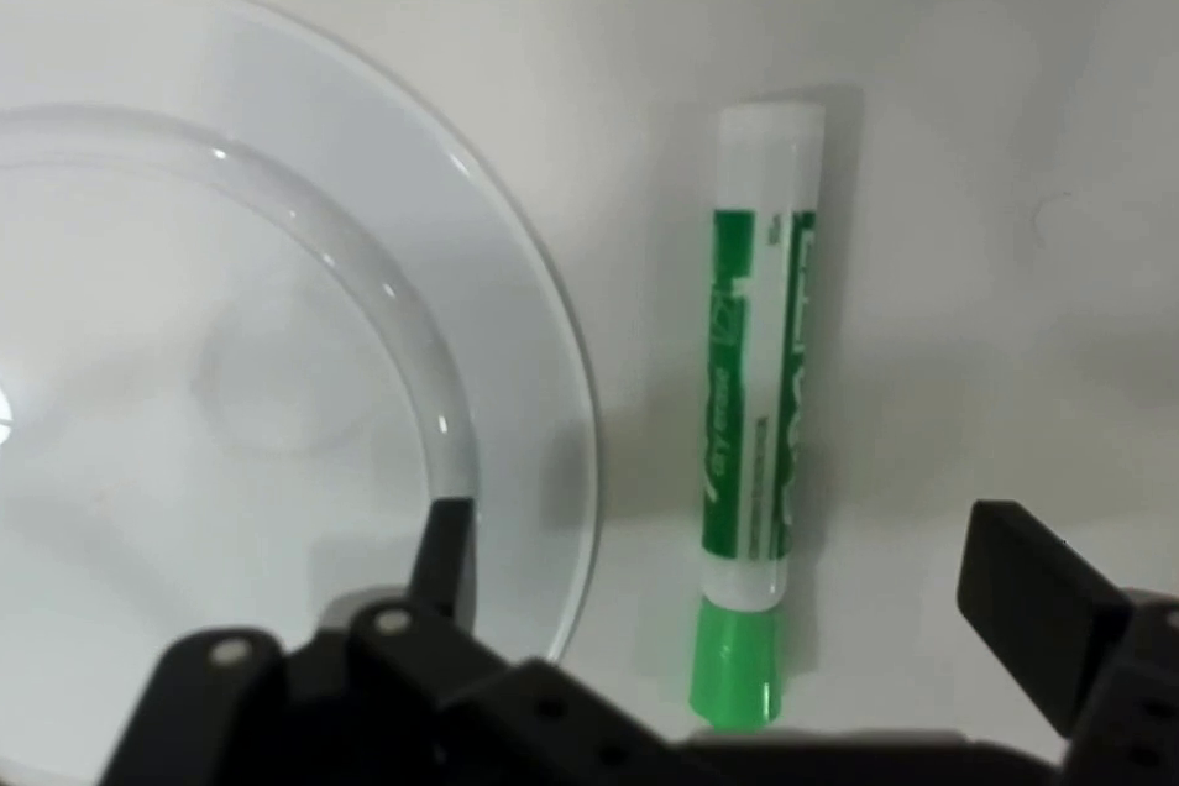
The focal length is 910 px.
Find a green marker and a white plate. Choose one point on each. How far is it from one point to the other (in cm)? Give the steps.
Green marker: at (771, 134), depth ≈ 15.7 cm
White plate: at (162, 331), depth ≈ 17.0 cm
Difference in the image plane ≈ 11.6 cm
Depth difference = 17.0 − 15.7 = 1.3 cm
Distance = √(difference in the image plane² + depth difference²) = √(11.6² + 1.3²) = 11.7 cm
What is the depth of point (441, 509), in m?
0.150
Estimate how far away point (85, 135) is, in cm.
16.2
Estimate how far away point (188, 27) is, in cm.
15.9
